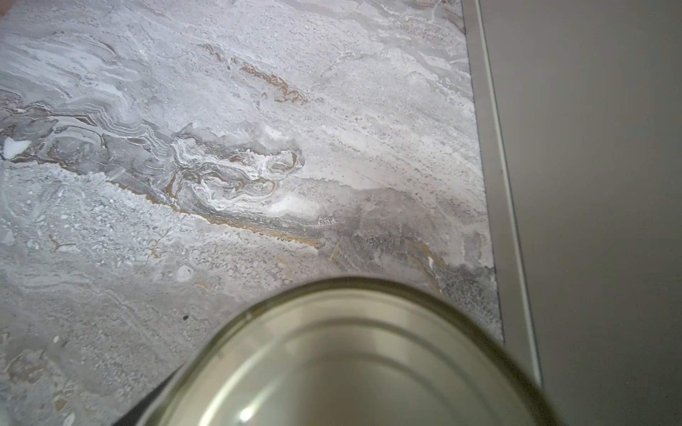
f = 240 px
(1) Can you tell how far pixel (163, 81) is from the camera?
Solution: 21.1 cm
(2) Which has the lower depth value, pixel (295, 183) or pixel (278, 81)?
Solution: pixel (295, 183)
(3) Camera-to-pixel (570, 94) range?
Solution: 11.5 cm
(4) What's the 3D distance pixel (346, 82) to pixel (379, 133)?
Solution: 5.7 cm
(5) I'd like the distance from the camera to pixel (379, 133).
Solution: 19.0 cm
(6) Is the distance from the camera to pixel (346, 82) greater than the distance to pixel (155, 169)? Answer yes or no.
Solution: yes
